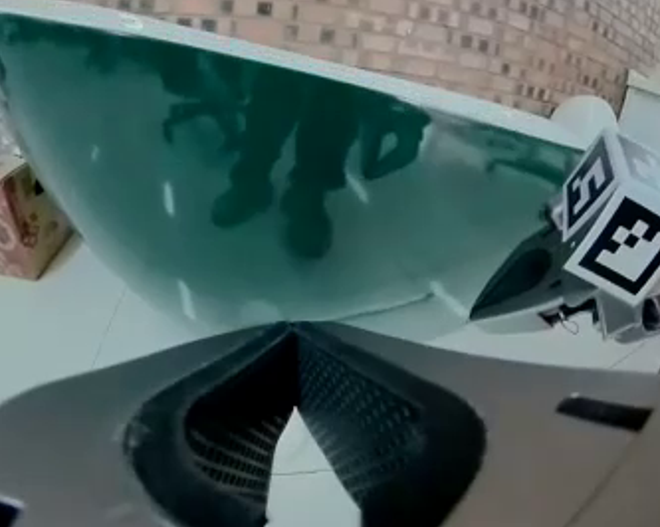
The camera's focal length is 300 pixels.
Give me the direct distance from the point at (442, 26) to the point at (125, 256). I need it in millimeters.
Roughly 1079 mm in a straight line.
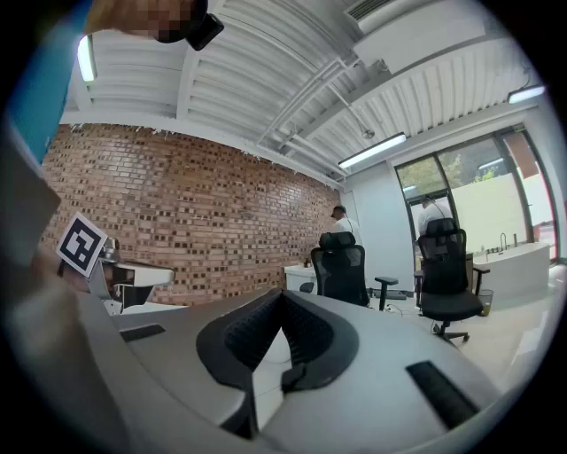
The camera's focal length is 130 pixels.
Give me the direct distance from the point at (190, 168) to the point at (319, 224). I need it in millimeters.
Roughly 2245 mm in a straight line.
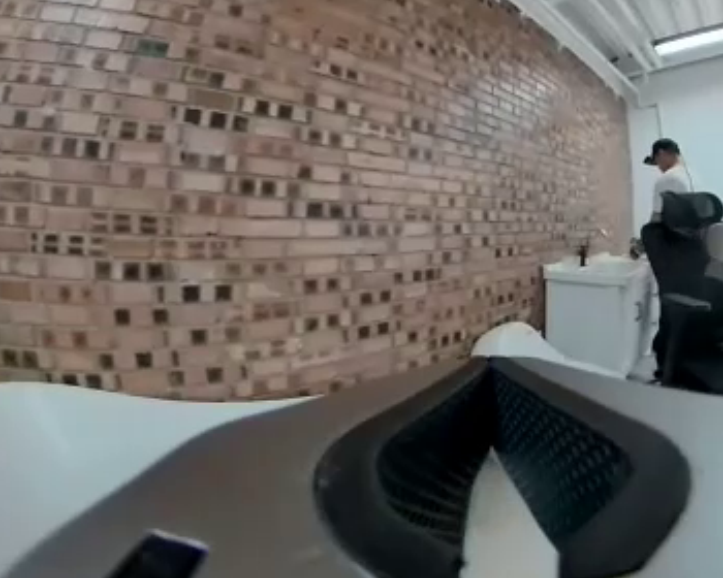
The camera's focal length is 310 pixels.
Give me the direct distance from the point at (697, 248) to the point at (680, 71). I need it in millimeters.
Roughly 2554 mm in a straight line.
